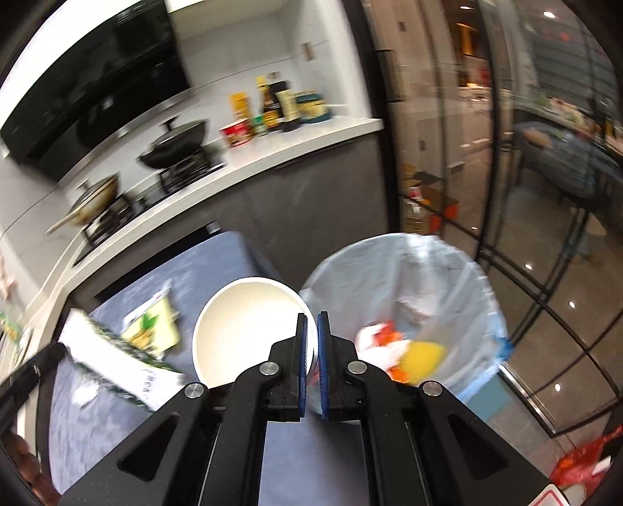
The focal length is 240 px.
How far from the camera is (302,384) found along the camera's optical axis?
2.99 inches

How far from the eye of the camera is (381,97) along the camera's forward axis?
70.3 centimetres

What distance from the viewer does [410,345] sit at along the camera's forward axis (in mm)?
379

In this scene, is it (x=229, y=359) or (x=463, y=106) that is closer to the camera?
(x=229, y=359)

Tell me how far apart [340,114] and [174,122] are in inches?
31.25

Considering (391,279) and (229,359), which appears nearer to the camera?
(229,359)

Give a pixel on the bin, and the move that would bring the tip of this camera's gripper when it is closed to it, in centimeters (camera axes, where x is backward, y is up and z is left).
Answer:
(482, 280), offset (-11.4, 1.4, -20.7)

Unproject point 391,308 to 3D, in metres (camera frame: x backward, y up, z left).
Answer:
(-0.415, -0.085, -0.141)

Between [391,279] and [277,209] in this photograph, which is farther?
[277,209]

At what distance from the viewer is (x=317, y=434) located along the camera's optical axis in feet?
0.614

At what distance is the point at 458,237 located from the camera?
2.515ft

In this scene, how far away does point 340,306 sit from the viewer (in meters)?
0.372

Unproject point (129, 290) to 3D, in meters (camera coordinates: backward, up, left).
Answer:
(-0.456, -0.071, 0.444)

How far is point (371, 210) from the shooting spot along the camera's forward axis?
95.6 centimetres

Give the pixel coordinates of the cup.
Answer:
[249,331]

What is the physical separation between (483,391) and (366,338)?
0.672 feet

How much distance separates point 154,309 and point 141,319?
33mm

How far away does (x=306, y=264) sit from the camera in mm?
969

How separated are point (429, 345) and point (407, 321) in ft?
0.298
